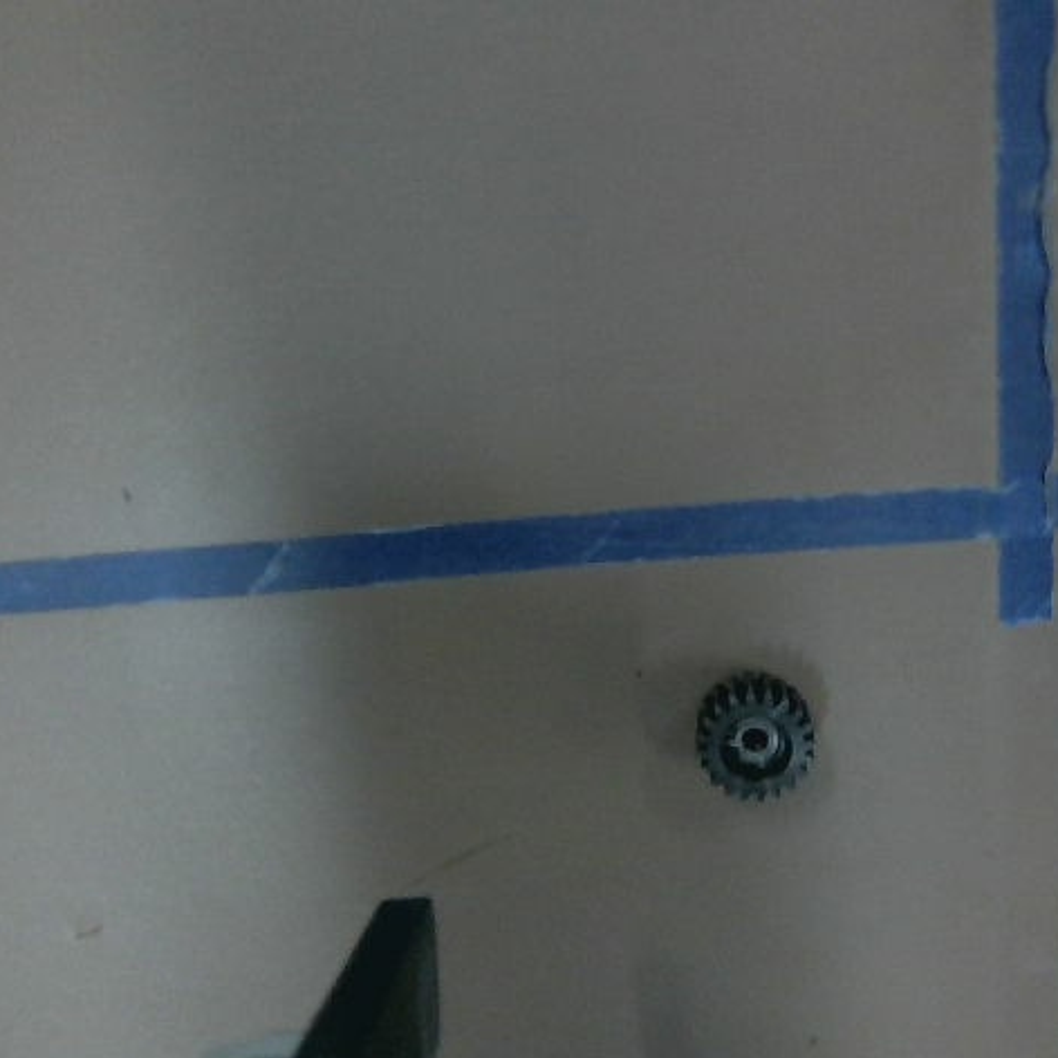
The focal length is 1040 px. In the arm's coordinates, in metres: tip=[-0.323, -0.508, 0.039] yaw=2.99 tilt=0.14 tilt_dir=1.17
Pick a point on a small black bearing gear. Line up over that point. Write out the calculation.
Small black bearing gear: pixel (756, 722)
Going straight down, the gripper lands at: (738, 810)
Offset right in the image ~ 0.004 m
Offset up in the image ~ 0.016 m
Image right, in the arm's axes = (cos(yaw), sin(yaw)) = (cos(2.99), sin(2.99)) = (-0.989, 0.151)
Image up, in the arm's axes = (-sin(yaw), cos(yaw)) = (-0.151, -0.989)
Move = offset right * image right + offset up * image up = 0.004 * (-0.989, 0.151) + 0.016 * (-0.151, -0.989) = (-0.006, -0.015) m
New position = tip + move = (-0.323, -0.508) + (-0.006, -0.015) = (-0.329, -0.523) m
Length of the move = sqrt((-0.006)**2 + (-0.015)**2) = 0.016 m
Already lined up (within 0.02 m)? 0.016 < 0.02, so yes
